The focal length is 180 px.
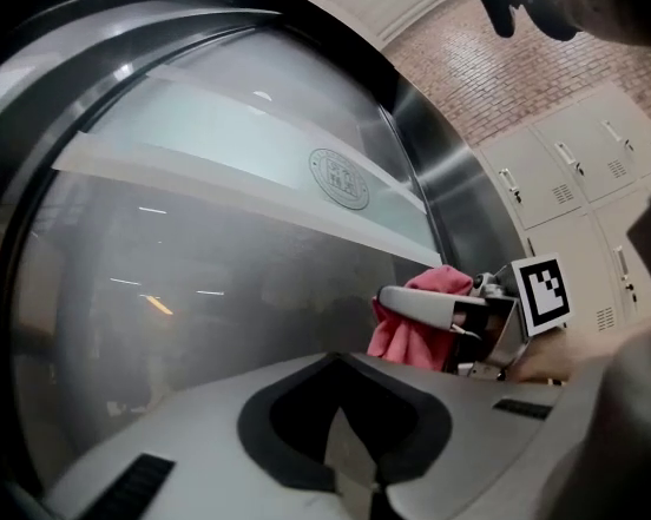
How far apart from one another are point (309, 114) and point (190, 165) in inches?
10.76

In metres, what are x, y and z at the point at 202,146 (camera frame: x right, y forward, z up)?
(-0.135, 0.155, 0.126)

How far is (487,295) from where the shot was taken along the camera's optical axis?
11.7 centimetres

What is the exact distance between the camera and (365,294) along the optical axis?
0.765 ft

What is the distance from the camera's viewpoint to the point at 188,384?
0.095 m

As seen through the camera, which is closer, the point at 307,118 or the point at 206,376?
the point at 206,376

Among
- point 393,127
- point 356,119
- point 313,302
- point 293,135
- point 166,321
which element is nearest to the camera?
point 166,321

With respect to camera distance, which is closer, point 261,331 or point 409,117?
point 261,331

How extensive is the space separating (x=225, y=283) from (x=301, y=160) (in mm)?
199

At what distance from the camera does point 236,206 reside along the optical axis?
163 millimetres

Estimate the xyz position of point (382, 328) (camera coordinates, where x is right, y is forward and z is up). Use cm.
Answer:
(5.7, 16.6, -6.9)

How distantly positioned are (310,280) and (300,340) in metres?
0.064

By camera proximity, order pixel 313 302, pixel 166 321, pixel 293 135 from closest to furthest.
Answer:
pixel 166 321 → pixel 313 302 → pixel 293 135

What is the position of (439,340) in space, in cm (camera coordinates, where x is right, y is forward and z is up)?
(11.2, 14.7, -7.8)

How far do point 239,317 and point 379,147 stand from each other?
540 millimetres

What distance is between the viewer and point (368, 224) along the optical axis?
0.935 feet

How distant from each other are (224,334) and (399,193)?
44.6 cm

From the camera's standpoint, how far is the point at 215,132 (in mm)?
168

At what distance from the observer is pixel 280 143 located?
22.7cm

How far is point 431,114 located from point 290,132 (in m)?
0.788

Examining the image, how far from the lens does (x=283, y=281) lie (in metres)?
0.171

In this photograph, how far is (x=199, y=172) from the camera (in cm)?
14.8

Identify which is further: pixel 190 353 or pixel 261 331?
pixel 261 331
